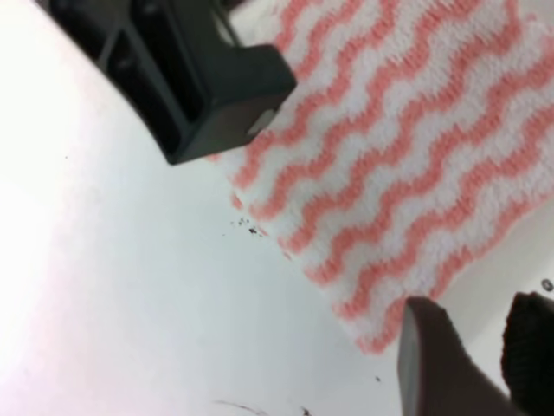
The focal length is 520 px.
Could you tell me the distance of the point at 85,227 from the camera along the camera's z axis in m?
0.236

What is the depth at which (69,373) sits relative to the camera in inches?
9.55

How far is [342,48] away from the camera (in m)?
0.186

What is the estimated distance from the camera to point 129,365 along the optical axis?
9.04 inches

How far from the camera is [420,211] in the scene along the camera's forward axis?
0.583ft

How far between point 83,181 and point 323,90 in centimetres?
11.6

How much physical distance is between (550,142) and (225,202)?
0.375 feet

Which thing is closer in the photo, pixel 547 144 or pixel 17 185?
pixel 547 144

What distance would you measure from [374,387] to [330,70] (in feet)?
0.373

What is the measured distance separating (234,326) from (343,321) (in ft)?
0.149

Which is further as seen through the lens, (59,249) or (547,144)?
(59,249)

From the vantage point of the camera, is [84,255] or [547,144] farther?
[84,255]

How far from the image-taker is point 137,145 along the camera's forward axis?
22.4 cm

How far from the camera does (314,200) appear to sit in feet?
0.627

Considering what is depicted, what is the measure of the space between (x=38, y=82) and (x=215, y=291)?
0.422 ft

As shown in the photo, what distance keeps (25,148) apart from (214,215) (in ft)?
0.342

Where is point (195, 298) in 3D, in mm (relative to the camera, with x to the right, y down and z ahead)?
(-29, 31, 216)

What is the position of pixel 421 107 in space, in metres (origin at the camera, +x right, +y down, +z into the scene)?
(0.051, -0.039, 0.176)

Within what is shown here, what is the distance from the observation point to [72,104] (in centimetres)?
23.6

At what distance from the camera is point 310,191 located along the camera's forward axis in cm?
19.2

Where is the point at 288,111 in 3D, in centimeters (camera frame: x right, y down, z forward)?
(0.8, -4.1, 19.4)
